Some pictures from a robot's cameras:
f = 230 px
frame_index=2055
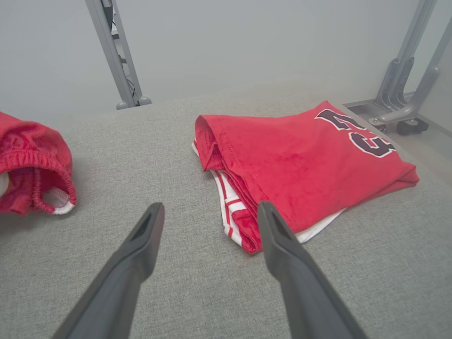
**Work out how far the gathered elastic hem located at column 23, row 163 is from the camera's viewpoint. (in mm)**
179 millimeters

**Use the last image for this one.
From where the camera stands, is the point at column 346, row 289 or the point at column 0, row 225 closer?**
the point at column 346, row 289

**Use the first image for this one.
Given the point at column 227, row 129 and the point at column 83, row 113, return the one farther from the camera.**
the point at column 83, row 113

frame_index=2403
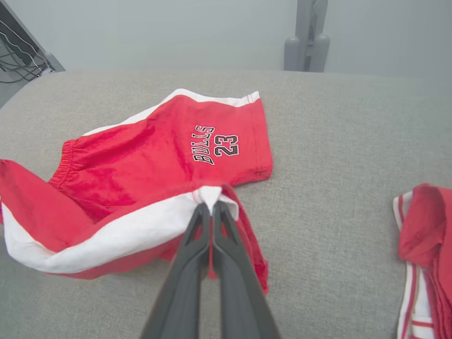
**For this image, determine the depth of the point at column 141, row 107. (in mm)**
377 millimeters

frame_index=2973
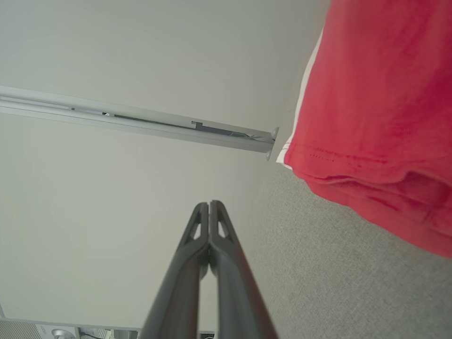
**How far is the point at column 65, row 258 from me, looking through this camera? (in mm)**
793 millimeters

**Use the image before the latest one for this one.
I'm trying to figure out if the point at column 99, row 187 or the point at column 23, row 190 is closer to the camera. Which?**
the point at column 23, row 190

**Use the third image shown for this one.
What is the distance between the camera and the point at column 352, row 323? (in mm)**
180 millimeters

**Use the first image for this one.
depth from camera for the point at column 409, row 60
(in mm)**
947 millimeters

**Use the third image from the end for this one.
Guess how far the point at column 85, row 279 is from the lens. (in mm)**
183 millimeters

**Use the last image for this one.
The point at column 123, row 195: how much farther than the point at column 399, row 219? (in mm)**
626 millimeters

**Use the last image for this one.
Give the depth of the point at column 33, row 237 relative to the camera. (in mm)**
738 millimeters

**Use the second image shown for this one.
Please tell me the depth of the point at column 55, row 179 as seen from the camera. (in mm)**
293 millimeters

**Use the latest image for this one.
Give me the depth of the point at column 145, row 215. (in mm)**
785 millimeters

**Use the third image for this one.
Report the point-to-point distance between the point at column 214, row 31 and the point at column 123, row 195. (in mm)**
565 millimeters

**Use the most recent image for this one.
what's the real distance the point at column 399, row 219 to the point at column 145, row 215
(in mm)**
774 millimeters

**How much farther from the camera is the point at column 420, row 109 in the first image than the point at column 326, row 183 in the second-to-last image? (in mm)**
738 millimeters

